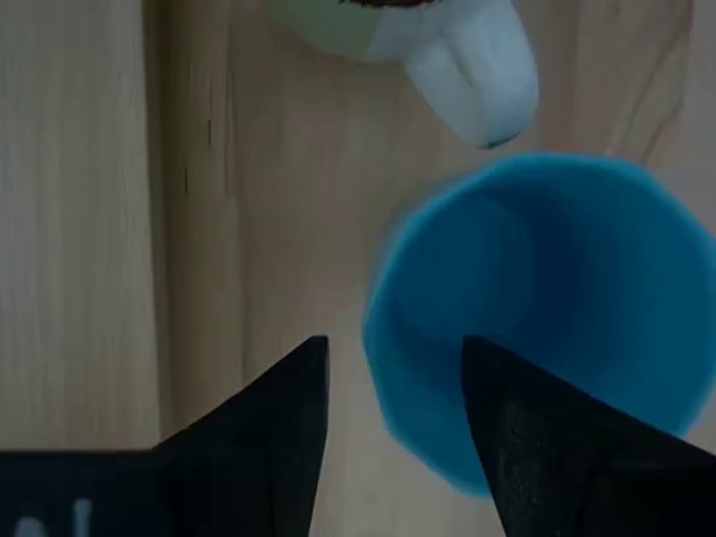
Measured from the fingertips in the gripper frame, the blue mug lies 2.3 inches right, 0.1 inches up and 2.5 inches forward.
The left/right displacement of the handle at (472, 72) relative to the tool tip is 0.7 inches right.
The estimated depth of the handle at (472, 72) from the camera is 4.5 inches.
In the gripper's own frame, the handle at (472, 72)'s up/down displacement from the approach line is 2.4 inches up.
